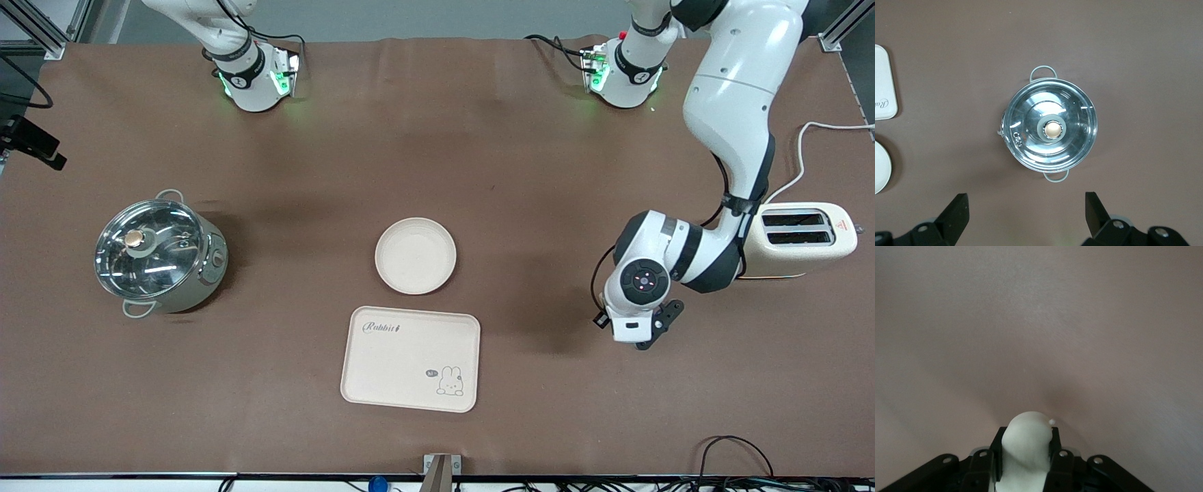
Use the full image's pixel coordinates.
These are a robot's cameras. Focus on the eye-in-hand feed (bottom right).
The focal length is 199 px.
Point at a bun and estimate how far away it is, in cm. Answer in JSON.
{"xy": [1026, 443], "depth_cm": 12.6}
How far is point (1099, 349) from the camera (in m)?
0.167
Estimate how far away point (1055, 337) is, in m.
0.175
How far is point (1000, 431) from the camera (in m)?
0.150
